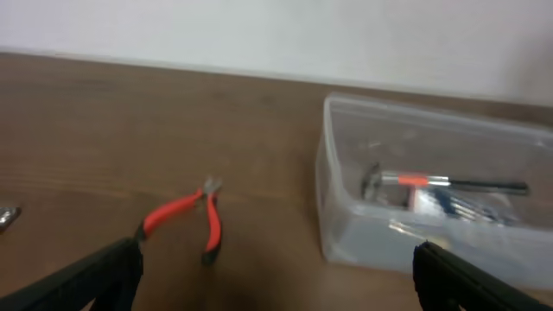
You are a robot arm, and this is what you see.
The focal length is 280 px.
How far laterally do the gripper fingers have to travel to be aligned with the orange-handled pliers at [214, 226]?
(a) 6.8 centimetres to the right
(b) 6.8 centimetres to the left
Answer: (b) 6.8 centimetres to the left
how far away is the orange-handled pliers at [214, 226] from the camera in this shot
(a) 18.1 centimetres
(b) 29.5 centimetres
Answer: (b) 29.5 centimetres
